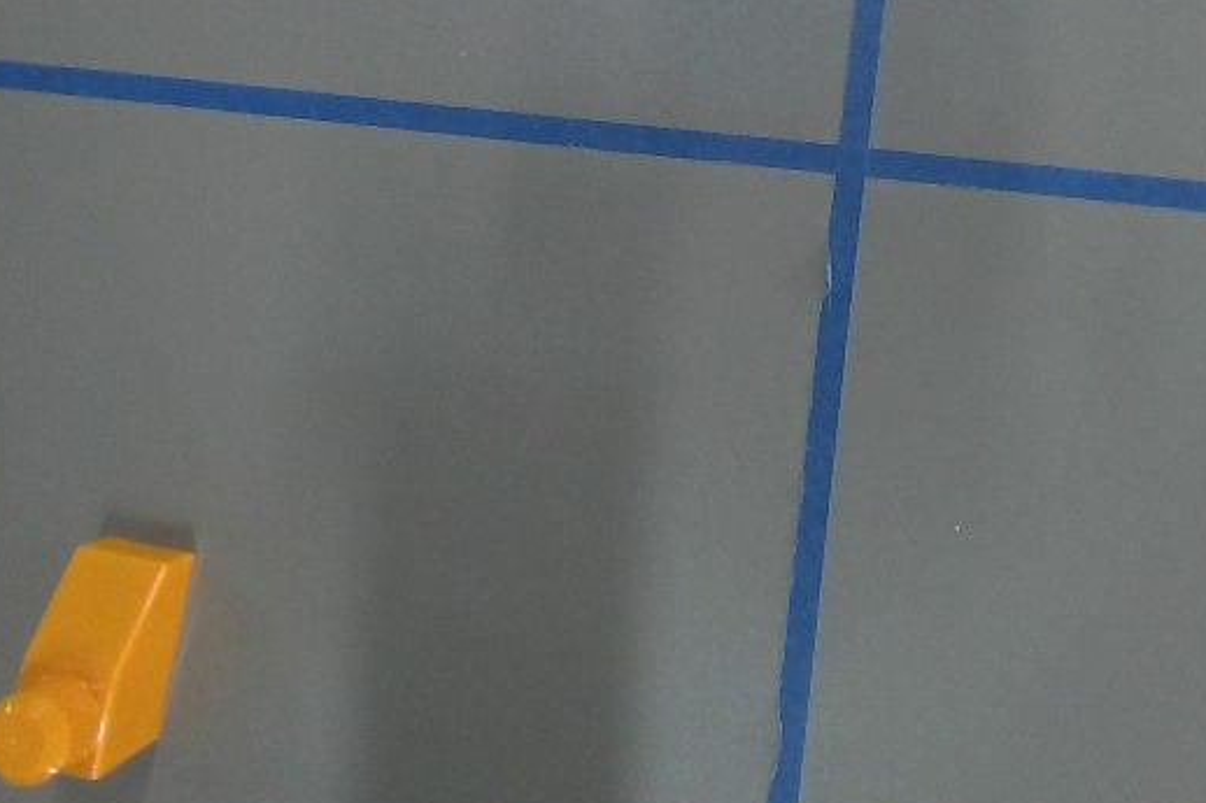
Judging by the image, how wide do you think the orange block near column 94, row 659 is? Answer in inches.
1.9 inches
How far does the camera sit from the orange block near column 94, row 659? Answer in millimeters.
334 millimeters
